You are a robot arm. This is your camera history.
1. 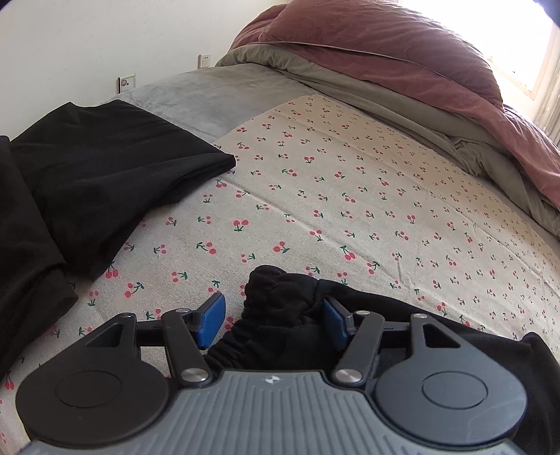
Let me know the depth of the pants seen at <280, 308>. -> In this image, the depth of the pants seen at <280, 308> is roughly 0.141 m.
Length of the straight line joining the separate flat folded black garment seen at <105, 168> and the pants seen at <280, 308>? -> From the separate flat folded black garment seen at <105, 168> to the pants seen at <280, 308> it is 0.214 m.
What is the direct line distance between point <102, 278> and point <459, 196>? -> The Euclidean distance from point <102, 278> to point <459, 196> measures 0.480 m.
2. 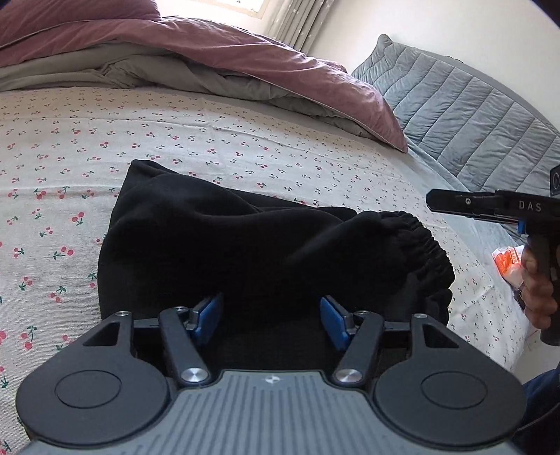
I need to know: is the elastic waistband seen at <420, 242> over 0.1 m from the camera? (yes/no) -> yes
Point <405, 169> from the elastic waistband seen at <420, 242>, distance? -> Between point <405, 169> and the elastic waistband seen at <420, 242>, the distance is 0.705 m.
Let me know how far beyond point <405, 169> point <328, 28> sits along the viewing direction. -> The offset in depth of point <328, 28> relative to point <405, 169> is 1.130 m.
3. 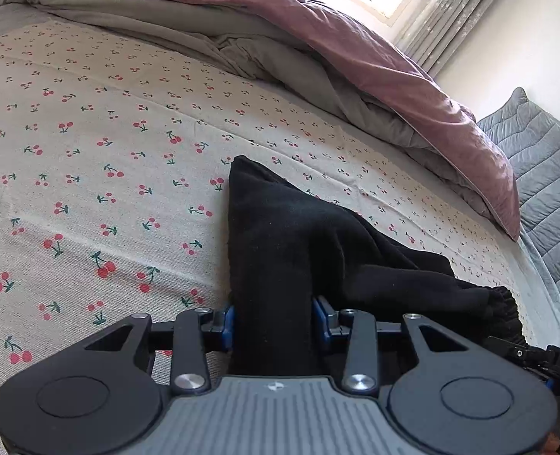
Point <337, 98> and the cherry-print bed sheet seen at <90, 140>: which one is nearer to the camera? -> The nearer to the camera, of point <337, 98> and the cherry-print bed sheet seen at <90, 140>, is the cherry-print bed sheet seen at <90, 140>.
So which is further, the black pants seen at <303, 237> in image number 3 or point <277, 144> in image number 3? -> Looking at the black pants seen at <303, 237> in image number 3 and point <277, 144> in image number 3, the one further back is point <277, 144> in image number 3.
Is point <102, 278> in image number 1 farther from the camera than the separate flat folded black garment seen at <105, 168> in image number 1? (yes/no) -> no
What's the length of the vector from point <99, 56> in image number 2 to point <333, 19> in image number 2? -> As the crow flies, point <99, 56> in image number 2 to point <333, 19> in image number 2 is 2.483 m.
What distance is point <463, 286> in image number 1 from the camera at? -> The z-distance from the camera to point <463, 286> in image number 1 is 0.229 m.
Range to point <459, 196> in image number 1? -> The distance between the lens and point <459, 196> in image number 1 is 0.340 m.
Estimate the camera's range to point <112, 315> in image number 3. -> From the lens, point <112, 315> in image number 3 is about 0.125 m away.
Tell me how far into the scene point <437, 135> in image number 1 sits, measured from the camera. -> The camera is separated from point <437, 135> in image number 1 by 0.428 m.
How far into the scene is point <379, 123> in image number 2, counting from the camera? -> The camera sees point <379, 123> in image number 2 at a depth of 0.863 m.
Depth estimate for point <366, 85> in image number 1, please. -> From where the picture was taken, point <366, 85> in image number 1 is about 0.478 m away.
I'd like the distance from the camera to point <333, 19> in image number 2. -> From the lens, point <333, 19> in image number 2 is about 1.830 m away.
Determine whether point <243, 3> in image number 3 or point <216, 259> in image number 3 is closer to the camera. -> Between point <243, 3> in image number 3 and point <216, 259> in image number 3, the one that comes first in depth is point <216, 259> in image number 3.
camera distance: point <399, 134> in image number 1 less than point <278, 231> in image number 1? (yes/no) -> no
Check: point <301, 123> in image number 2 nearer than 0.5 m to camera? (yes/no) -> no
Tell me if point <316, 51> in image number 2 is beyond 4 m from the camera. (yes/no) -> no
